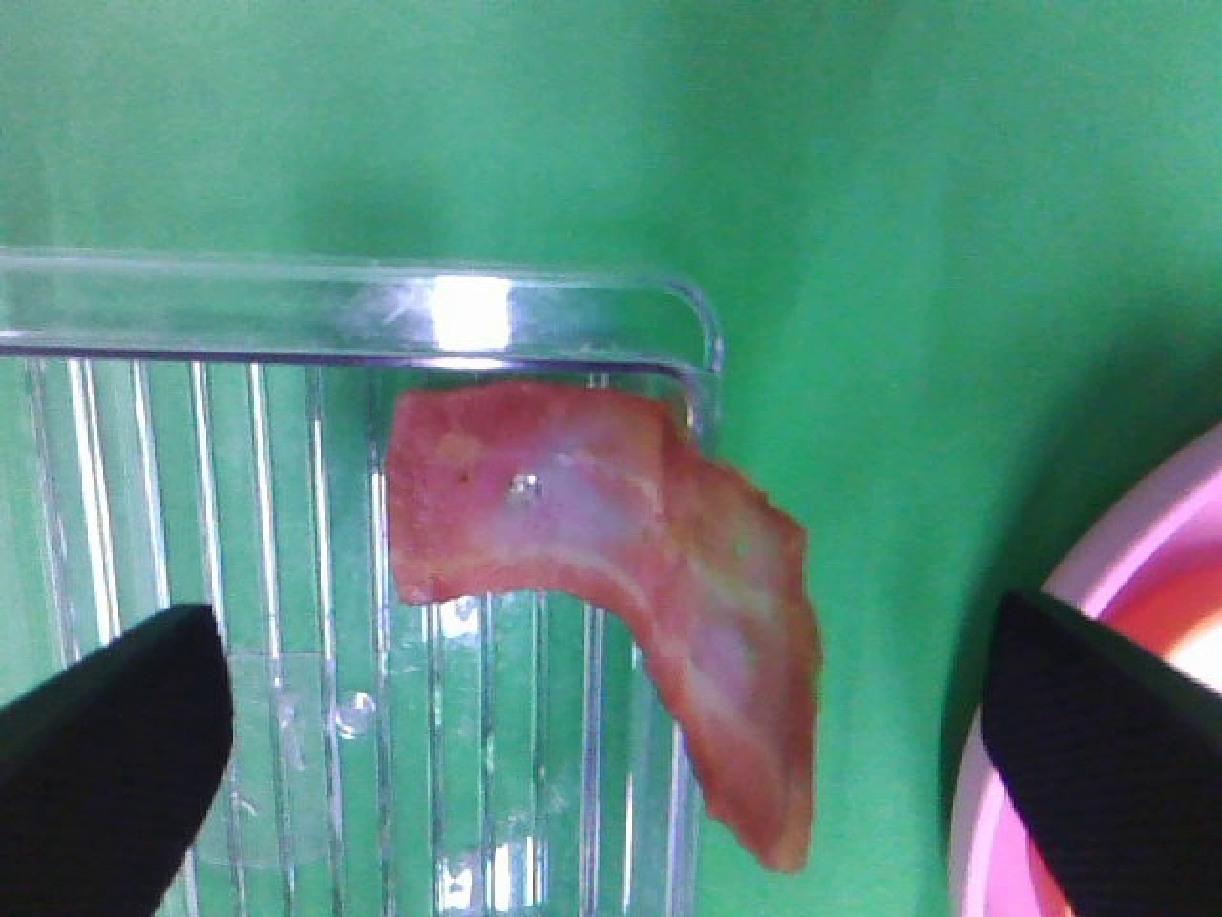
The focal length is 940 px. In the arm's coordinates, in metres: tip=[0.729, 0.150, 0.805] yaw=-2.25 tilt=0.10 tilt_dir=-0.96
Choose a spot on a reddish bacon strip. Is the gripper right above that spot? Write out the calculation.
Reddish bacon strip: pixel (527, 486)
Going straight down, the gripper lands at: (592, 492)
Error right in the picture ≈ -0.012 m
Error up in the picture ≈ 0.001 m
Picture right, in the arm's axes = (cos(yaw), sin(yaw)) = (cos(-2.25), sin(-2.25)) = (-0.628, -0.778)
Picture up, in the arm's axes = (-sin(yaw), cos(yaw)) = (0.778, -0.628)
Move = error right × picture right + error up × picture up = -0.012 × (-0.628, -0.778) + 0.001 × (0.778, -0.628) = (0.008, 0.009) m
Target = tip + move = (0.729, 0.150) + (0.008, 0.009) = (0.737, 0.159) m
Distance to move = √(0.008² + 0.009²) = 0.012 m
Lined up (within 0.02 m)? 0.012 < 0.02, so yes
